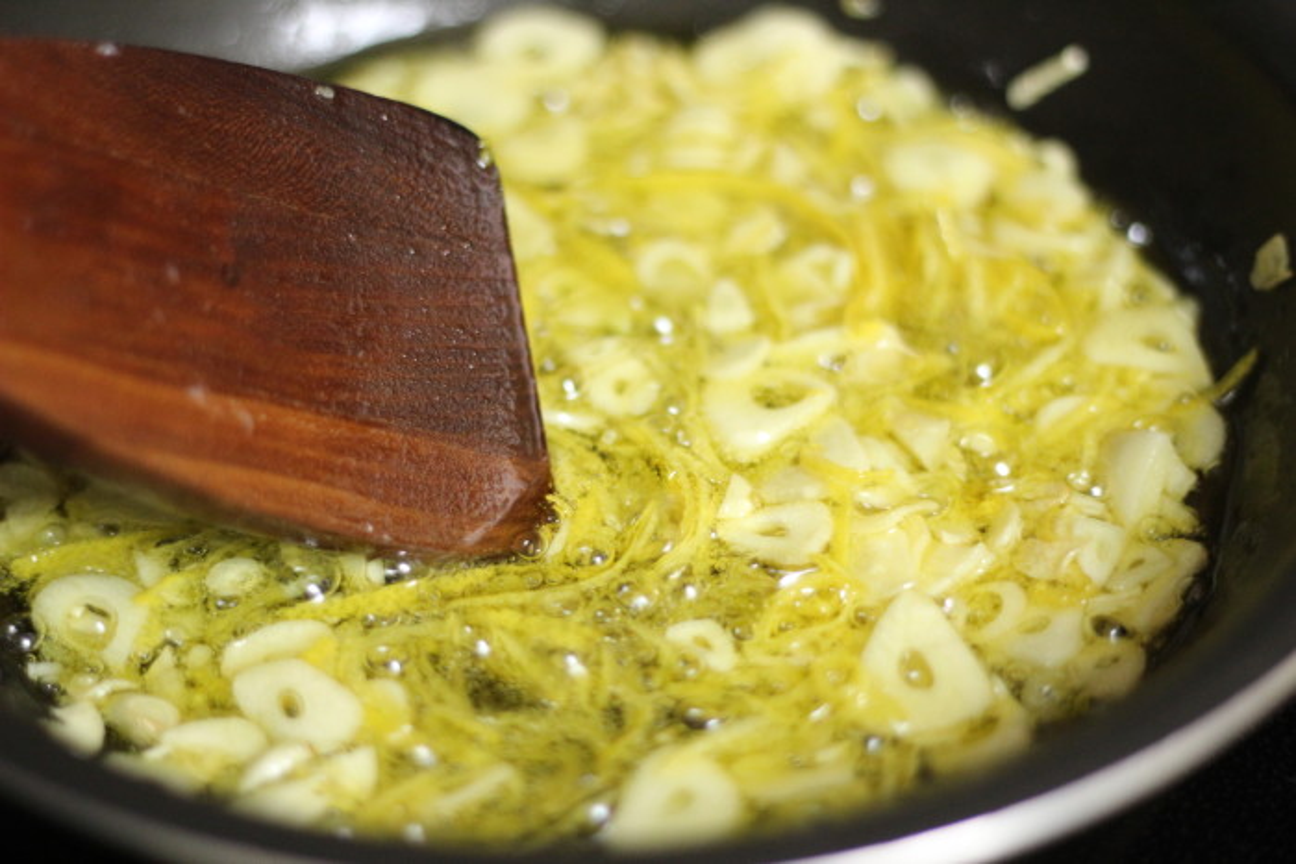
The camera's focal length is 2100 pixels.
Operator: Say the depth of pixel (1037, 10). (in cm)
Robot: about 28.1cm
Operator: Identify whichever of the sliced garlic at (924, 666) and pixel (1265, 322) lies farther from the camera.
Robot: pixel (1265, 322)
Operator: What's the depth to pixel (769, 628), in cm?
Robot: about 21.9cm
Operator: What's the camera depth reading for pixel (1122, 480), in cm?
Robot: about 23.2cm
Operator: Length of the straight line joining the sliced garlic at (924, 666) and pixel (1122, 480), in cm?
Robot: about 3.6cm
